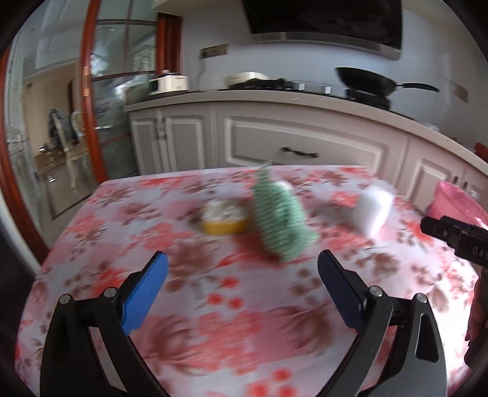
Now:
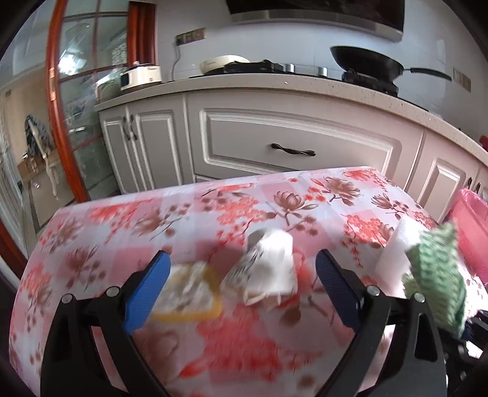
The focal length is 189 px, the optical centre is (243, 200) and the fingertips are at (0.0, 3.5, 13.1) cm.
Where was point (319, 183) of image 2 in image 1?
[317, 172]
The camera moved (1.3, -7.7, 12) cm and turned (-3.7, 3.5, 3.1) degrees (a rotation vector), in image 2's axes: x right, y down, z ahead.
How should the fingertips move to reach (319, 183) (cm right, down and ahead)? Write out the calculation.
Same point in image 1: (317, 172)
Lens distortion: small
Without the rotation = (317, 172) rotated by (3.7, -3.5, -3.1) degrees = (303, 156)
Disparity in y = 156 - 183 = -27 px
Pixels from centre = 156 - 200 = -44 px
Depth = (focal length * move down - pixels from centre * move ahead) / disparity = (189 * (-7.7) - (-44) * 12) / (-27) = (-1455.3 - (-528)) / (-27) = -927.3 / (-27) = 34.3 cm
Right of the camera ~ 14.7 cm
Down from the camera ~ -3.5 cm
From the fingertips = (right, down, depth) - fingertips = (14.7, -3.5, 34.3) - (0.0, 3.5, 13.1) = (14.7, -7.0, 21.2) cm
If I closed now, would that point be between the fingertips? no
